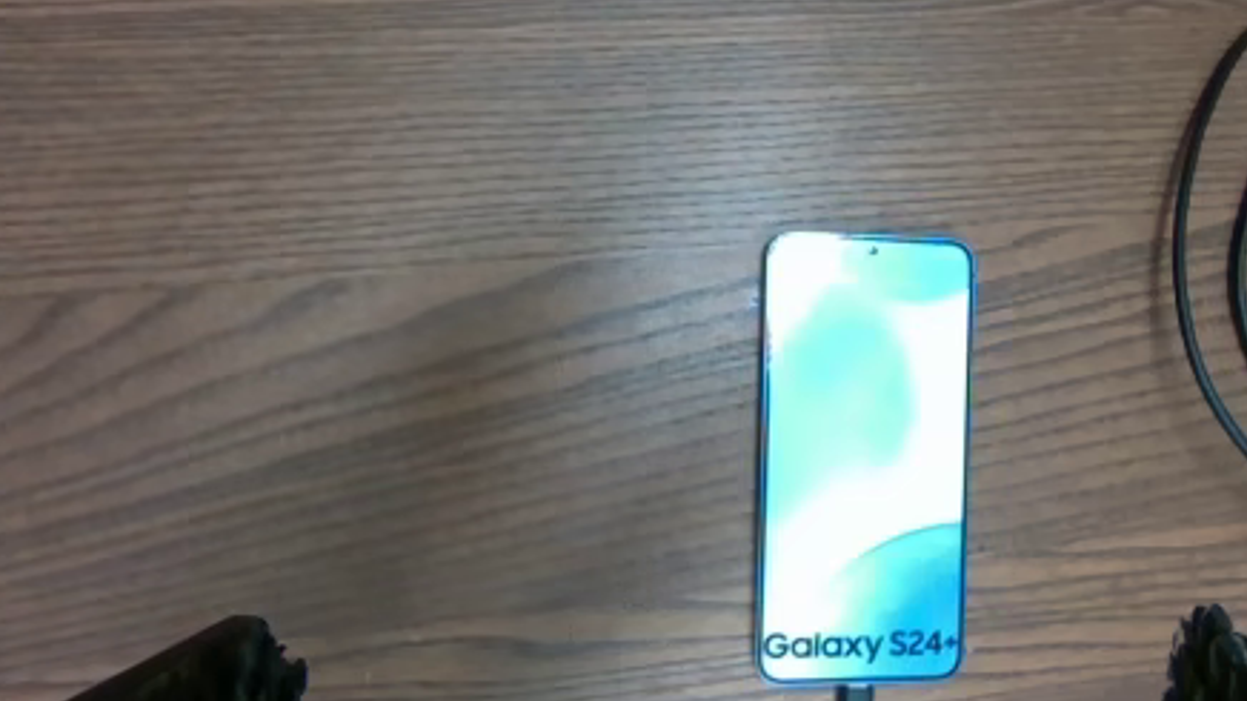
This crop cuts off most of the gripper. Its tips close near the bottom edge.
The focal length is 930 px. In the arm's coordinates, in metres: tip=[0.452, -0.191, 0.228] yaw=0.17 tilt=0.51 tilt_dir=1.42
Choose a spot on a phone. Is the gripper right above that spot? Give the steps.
Phone: at (868, 296)
Spot straight below the gripper: (622, 452)
Error right in the picture ≈ 0.085 m
Error up in the picture ≈ 0.055 m
Picture right, in the arm's axes = (cos(yaw), sin(yaw)) = (cos(0.17), sin(0.17)) = (0.986, 0.169)
Picture up, in the arm's axes = (-sin(yaw), cos(yaw)) = (-0.169, 0.986)
Move = error right × picture right + error up × picture up = 0.085 × (0.986, 0.169) + 0.055 × (-0.169, 0.986) = (0.075, 0.069) m
Goal = tip + move = (0.452, -0.191) + (0.075, 0.069) = (0.527, -0.122) m
Distance to move = √(0.075² + 0.069²) = 0.102 m
Lined up (within 0.02 m)? 0.102 ≥ 0.02, so no
